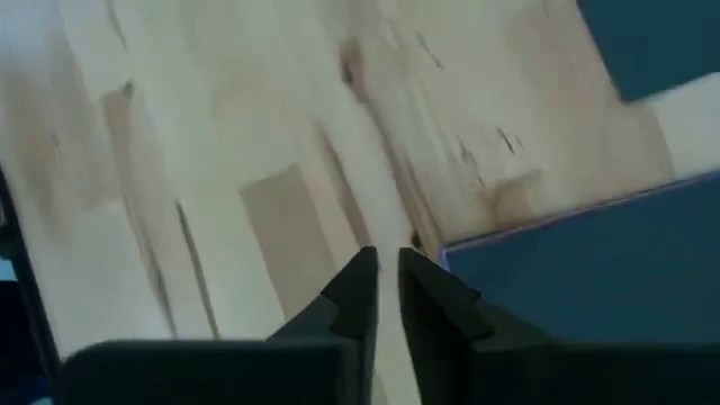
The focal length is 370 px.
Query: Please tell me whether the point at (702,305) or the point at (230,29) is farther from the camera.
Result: The point at (230,29) sits farther back.
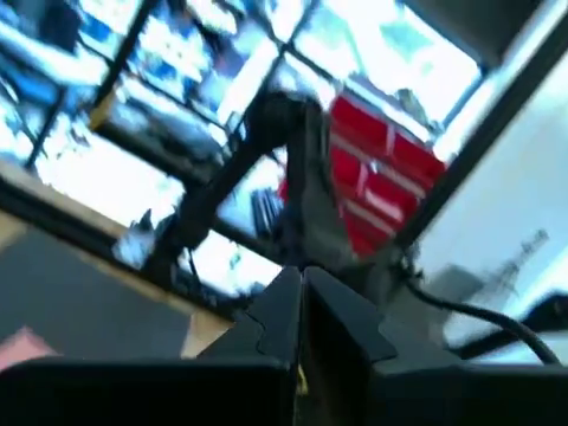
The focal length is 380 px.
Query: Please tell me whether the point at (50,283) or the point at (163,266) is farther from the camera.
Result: The point at (163,266) sits farther back.
